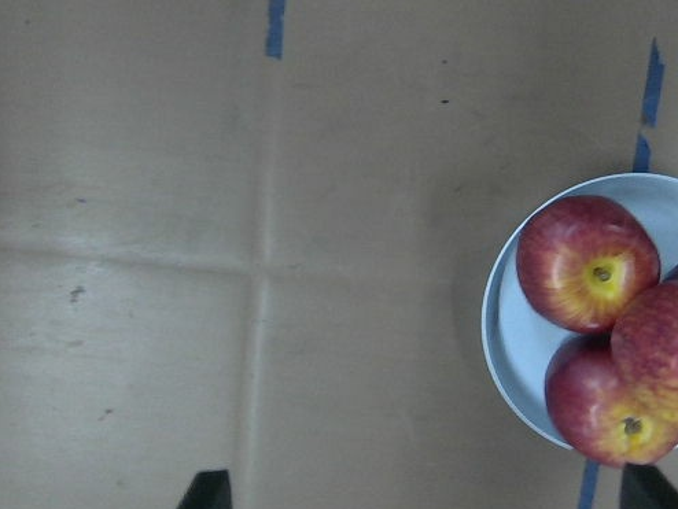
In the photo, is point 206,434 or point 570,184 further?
point 206,434

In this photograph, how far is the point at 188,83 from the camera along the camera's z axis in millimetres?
395

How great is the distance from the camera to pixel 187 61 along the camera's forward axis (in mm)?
393

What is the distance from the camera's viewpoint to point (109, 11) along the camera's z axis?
392 millimetres

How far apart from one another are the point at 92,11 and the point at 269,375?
25.0 centimetres

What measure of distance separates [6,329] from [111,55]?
0.622 feet

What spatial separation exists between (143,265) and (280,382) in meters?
0.116

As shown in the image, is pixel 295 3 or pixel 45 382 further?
pixel 45 382

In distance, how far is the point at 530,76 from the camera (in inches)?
15.03

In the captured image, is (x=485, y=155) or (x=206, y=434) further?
(x=206, y=434)

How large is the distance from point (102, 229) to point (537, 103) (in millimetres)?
283

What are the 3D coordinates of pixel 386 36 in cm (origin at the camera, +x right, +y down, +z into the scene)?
(2.9, -13.2, 38.4)

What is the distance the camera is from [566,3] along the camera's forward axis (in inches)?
14.73

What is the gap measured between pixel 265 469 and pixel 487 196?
233mm

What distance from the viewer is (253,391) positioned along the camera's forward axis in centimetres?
42.3

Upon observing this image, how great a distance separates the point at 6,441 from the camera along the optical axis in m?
0.439

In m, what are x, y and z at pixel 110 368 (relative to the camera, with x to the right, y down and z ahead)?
(-0.149, 0.075, 0.427)

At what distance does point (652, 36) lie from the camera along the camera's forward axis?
1.226 ft

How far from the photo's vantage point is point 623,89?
14.92 inches

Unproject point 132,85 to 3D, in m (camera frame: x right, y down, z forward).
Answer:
(-0.126, -0.103, 0.398)

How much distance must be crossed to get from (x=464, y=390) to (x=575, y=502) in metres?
0.110
